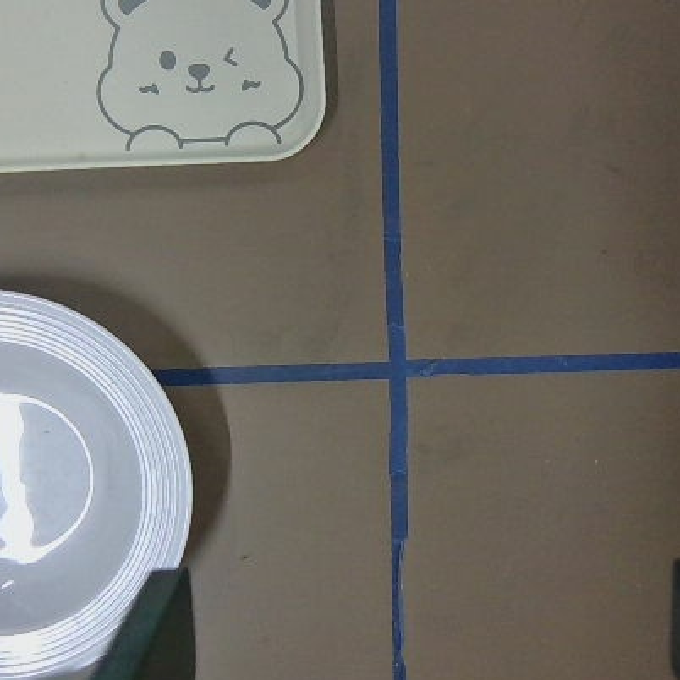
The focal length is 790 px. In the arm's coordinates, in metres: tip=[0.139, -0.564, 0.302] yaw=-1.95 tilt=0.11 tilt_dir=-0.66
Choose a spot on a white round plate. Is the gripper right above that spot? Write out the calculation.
White round plate: pixel (10, 479)
Where the gripper would land: (375, 395)
Offset right in the picture ≈ -0.213 m
Offset up in the picture ≈ -0.044 m
Picture right, in the arm's axes = (cos(yaw), sin(yaw)) = (cos(-1.95), sin(-1.95)) = (-0.370, -0.929)
Picture up, in the arm's axes = (-sin(yaw), cos(yaw)) = (0.929, -0.370)
Move = offset right × picture right + offset up × picture up = -0.213 × (-0.370, -0.929) + (-0.044) × (0.929, -0.370) = (0.038, 0.214) m
Goal = tip + move = (0.139, -0.564) + (0.038, 0.214) = (0.177, -0.350) m
Distance to move = √(0.038² + 0.214²) = 0.217 m
Lined up (within 0.02 m)? 0.217 ≥ 0.02, so no
